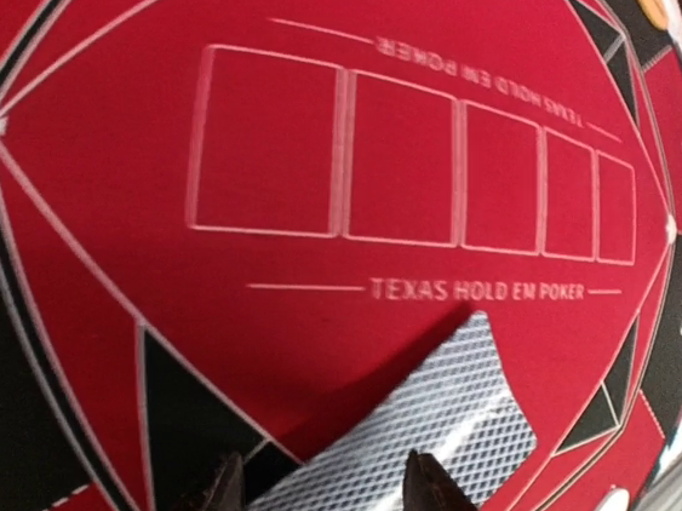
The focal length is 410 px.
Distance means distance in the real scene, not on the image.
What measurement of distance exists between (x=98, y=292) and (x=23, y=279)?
19 mm

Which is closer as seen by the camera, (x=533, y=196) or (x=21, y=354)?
(x=21, y=354)

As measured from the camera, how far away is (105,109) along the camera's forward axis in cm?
7.9

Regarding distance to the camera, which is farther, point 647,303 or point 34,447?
point 647,303

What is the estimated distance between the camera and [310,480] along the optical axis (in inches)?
3.88

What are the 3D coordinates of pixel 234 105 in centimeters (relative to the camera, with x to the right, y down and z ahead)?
(-2.5, -3.5, 9.1)

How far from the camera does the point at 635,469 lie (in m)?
0.18

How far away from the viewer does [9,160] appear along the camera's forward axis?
0.07m

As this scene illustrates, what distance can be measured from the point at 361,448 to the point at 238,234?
0.215 ft

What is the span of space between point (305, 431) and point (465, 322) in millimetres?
56

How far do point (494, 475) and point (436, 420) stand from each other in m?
0.04

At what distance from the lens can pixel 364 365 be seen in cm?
10.5

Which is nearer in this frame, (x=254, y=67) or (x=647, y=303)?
(x=254, y=67)

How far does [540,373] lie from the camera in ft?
0.44

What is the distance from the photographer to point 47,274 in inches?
2.94

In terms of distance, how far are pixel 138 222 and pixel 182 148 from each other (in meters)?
0.02

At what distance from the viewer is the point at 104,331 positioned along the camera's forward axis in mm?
80

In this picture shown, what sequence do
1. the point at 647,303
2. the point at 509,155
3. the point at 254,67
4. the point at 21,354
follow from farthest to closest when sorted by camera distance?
1. the point at 647,303
2. the point at 509,155
3. the point at 254,67
4. the point at 21,354

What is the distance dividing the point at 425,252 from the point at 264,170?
1.91 inches

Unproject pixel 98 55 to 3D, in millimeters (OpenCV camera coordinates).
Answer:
(-56, -47, 77)

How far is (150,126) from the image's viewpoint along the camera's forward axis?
8.3cm

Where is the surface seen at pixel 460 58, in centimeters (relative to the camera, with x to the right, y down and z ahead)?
(3.8, -6.2, 11.7)

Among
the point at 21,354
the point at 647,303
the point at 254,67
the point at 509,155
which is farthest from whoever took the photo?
the point at 647,303
